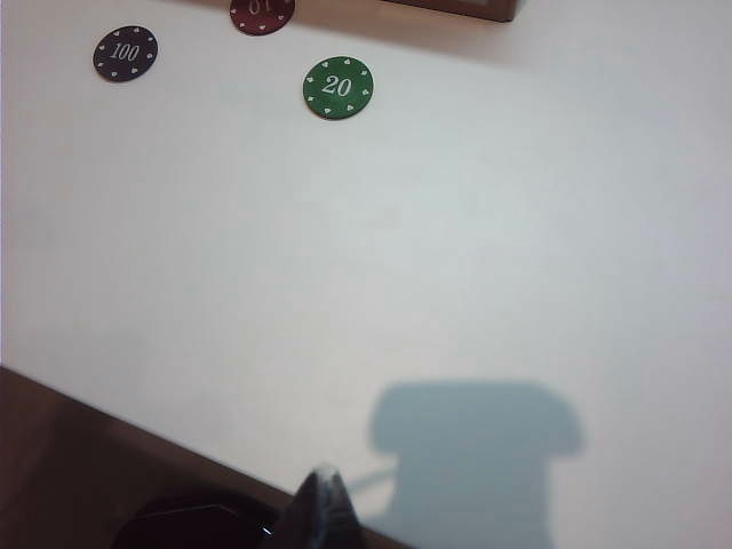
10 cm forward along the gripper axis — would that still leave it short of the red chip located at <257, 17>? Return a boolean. true
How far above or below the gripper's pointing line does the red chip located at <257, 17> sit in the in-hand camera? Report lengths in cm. That's 4.9 cm up, gripper frame.
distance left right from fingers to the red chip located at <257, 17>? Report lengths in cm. Should be 6.4 cm left.
